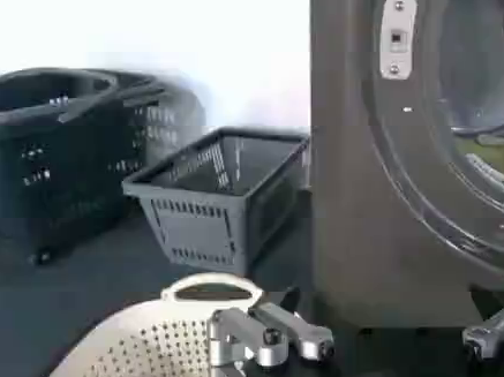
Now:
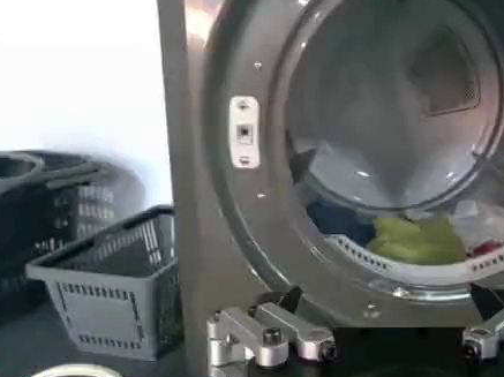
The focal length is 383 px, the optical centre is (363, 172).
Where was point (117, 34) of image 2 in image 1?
out of view
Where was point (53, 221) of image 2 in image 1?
[131, 141]
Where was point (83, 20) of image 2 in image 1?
out of view
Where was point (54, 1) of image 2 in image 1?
out of view
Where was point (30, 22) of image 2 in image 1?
out of view
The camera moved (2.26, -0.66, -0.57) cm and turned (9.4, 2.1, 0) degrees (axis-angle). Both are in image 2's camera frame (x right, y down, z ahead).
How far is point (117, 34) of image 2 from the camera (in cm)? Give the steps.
Same point in image 1: out of view, so can't triangulate
Estimated depth ≈ 13.4 cm
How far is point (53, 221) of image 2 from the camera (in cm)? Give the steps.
Same point in image 1: (131, 141)
Lens distortion: small
Without the rotation = (131, 141) rotated by (-9.4, -2.1, 0) degrees = (111, 204)
Parallax in x = 111 − 53 = 58 px
Pixels from centre = 111 − 363 = -252 px
Depth = (focal length × move right − pixels from centre × move ahead) ÷ parallax = (383 × 2.26 − (-252) × (-0.57)) ÷ 58 = (865.58 − 143.64) ÷ 58 = 721.94 ÷ 58 = 12.4 cm
